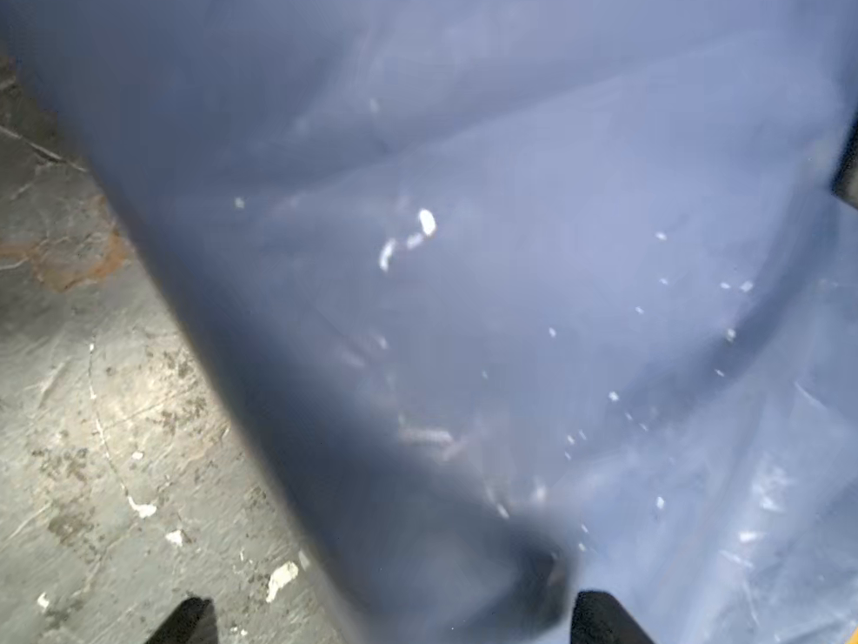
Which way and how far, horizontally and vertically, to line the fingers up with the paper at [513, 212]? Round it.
1 centimeter to the right; 7 centimeters up.
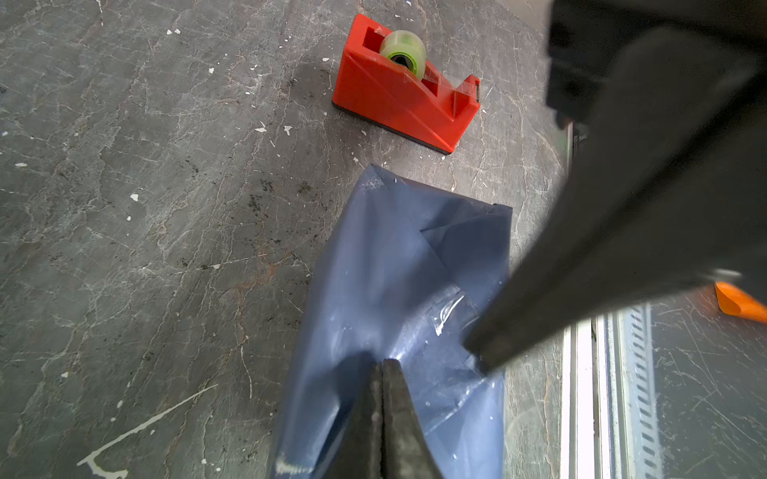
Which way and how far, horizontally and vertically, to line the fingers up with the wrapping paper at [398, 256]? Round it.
1 centimeter to the right; 3 centimeters up.
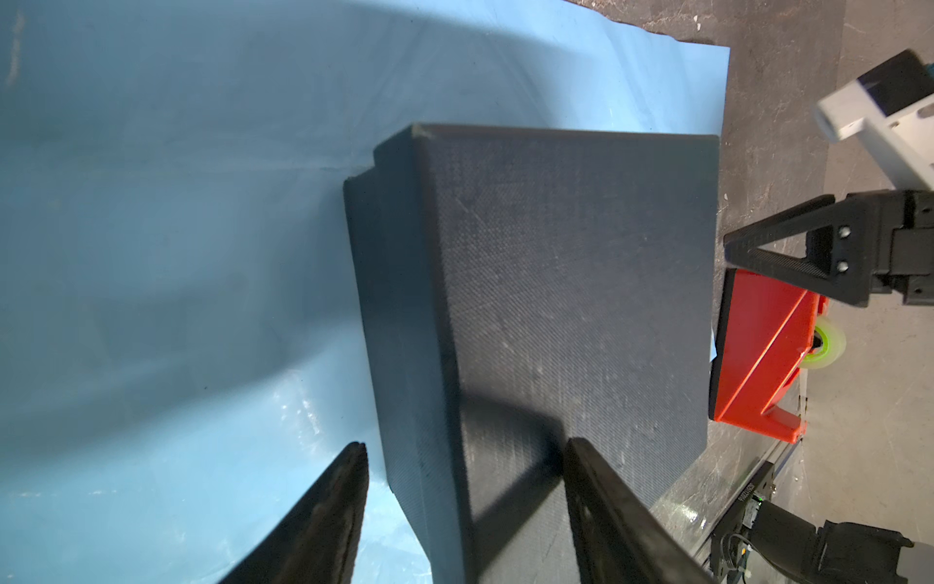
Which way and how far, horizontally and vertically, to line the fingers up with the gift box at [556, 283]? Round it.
2 centimeters to the right; 5 centimeters up.
